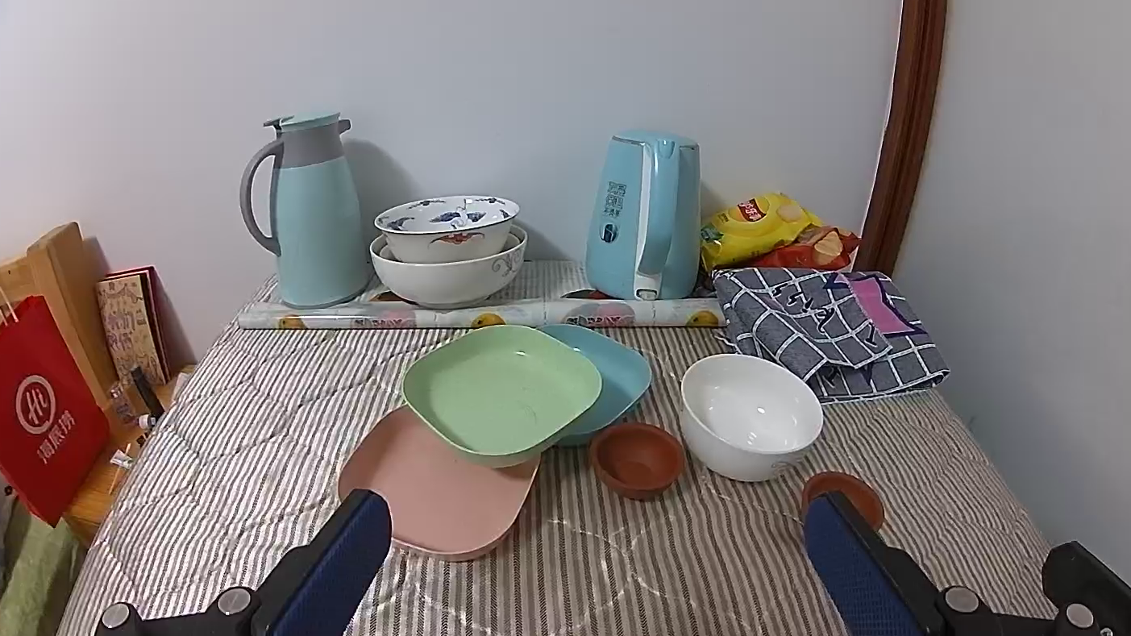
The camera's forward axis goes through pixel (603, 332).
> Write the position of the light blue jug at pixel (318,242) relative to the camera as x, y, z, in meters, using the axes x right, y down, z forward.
(-0.341, -0.134, 0.521)
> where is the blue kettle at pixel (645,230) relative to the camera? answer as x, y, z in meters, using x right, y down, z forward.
(0.051, -0.136, 0.542)
